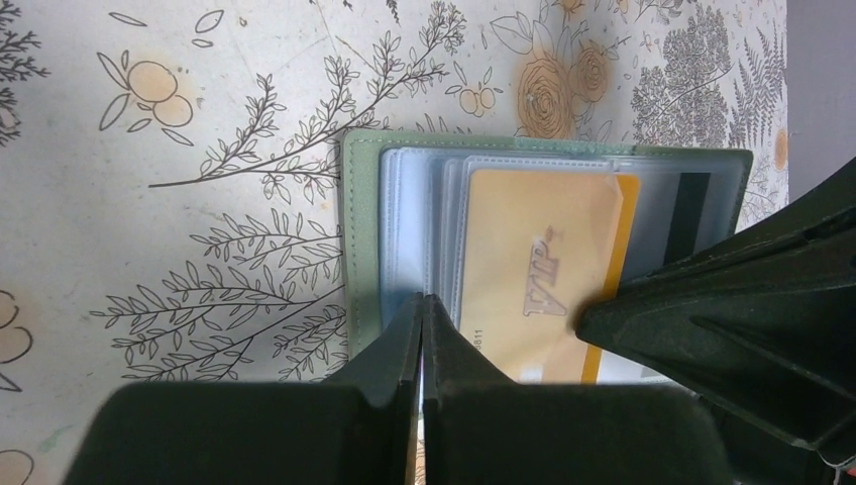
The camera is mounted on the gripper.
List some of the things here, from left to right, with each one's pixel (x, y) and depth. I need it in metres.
green card holder: [363, 151]; 0.137 m
yellow plastic card: [541, 246]; 0.145 m

